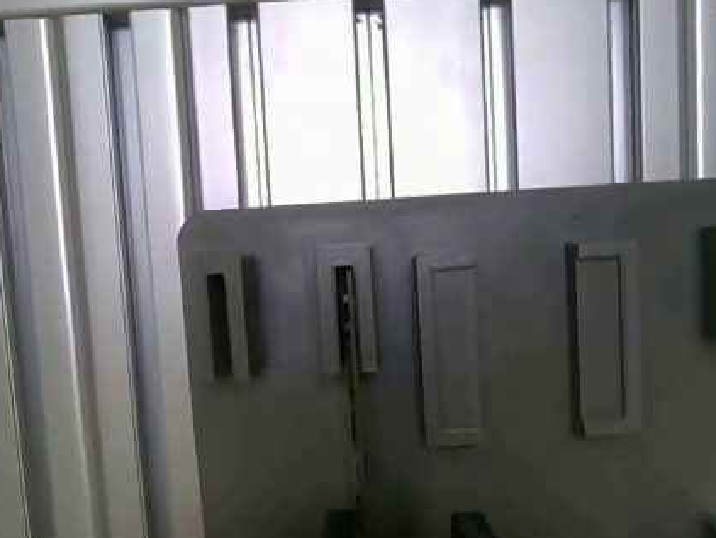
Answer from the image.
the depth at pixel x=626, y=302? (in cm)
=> 19.8
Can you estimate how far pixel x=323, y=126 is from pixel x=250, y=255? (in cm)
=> 4.7
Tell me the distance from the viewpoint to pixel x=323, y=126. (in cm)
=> 21.6
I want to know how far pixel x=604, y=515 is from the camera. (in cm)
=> 20.6
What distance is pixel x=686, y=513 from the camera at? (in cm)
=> 20.6
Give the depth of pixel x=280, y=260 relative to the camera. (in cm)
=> 20.7
